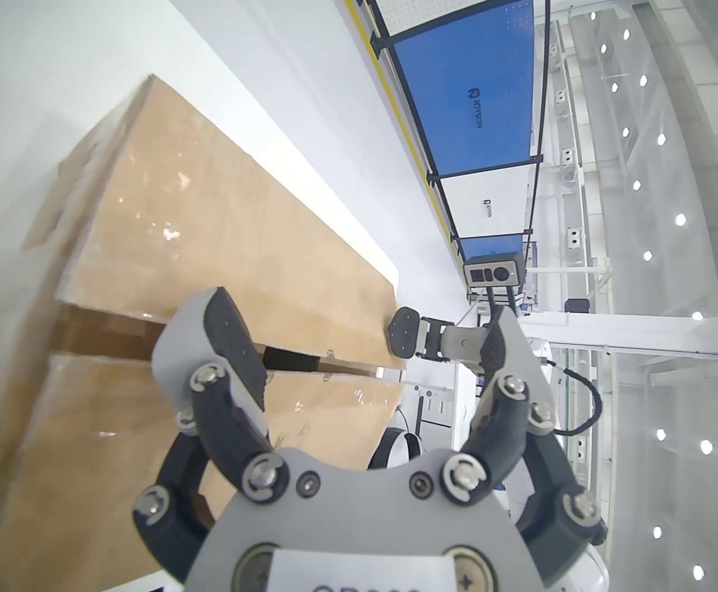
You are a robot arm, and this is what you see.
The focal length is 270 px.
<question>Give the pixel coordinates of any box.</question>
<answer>(185, 223)</answer>
